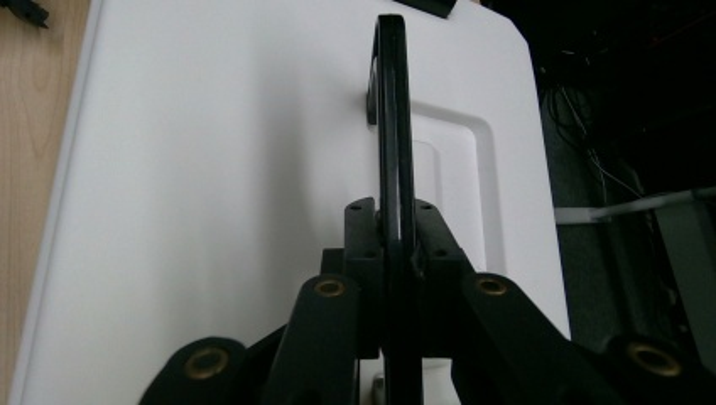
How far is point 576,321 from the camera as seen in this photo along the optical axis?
135.5 cm

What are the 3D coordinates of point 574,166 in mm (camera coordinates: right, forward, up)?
(926, 1544, 158)

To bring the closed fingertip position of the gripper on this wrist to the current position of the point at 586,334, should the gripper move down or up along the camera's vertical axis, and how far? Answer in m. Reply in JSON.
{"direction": "down", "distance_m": 0.486}

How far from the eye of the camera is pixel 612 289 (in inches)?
58.51

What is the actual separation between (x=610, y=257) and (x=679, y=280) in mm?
262

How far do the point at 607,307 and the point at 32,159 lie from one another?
5.804ft

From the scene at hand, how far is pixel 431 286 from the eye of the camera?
7.7 centimetres

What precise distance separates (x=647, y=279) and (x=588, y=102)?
2.746ft

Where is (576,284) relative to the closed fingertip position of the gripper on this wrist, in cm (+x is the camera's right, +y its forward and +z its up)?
(83.6, 128.5, -30.2)

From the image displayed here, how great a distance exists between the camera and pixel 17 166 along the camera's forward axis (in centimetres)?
23.9

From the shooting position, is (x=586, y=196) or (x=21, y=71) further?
(x=586, y=196)

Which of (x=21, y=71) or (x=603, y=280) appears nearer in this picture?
(x=21, y=71)

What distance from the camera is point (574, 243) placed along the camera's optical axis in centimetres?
144.0

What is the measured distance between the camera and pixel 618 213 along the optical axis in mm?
1384

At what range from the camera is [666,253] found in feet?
4.43

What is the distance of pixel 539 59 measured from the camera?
4.725 feet

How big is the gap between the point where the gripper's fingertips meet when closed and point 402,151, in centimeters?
3.2

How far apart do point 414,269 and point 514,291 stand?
0.02 metres

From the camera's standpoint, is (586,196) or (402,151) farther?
(586,196)

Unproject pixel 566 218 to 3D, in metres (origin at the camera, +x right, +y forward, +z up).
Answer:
(0.823, 1.428, -0.059)

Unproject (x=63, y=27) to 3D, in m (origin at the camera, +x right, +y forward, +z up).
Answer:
(-0.214, 0.266, 0.129)

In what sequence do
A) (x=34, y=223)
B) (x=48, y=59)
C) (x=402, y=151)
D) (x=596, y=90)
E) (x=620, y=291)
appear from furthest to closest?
(x=596, y=90), (x=620, y=291), (x=48, y=59), (x=34, y=223), (x=402, y=151)

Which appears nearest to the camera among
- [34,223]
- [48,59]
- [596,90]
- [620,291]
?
[34,223]

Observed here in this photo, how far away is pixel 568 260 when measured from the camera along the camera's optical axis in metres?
1.40

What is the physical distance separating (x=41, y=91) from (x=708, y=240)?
66.11 inches

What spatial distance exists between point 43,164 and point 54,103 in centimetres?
4.5

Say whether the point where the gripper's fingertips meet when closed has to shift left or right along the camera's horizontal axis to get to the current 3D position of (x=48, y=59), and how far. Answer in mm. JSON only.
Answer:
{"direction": "left", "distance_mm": 228}
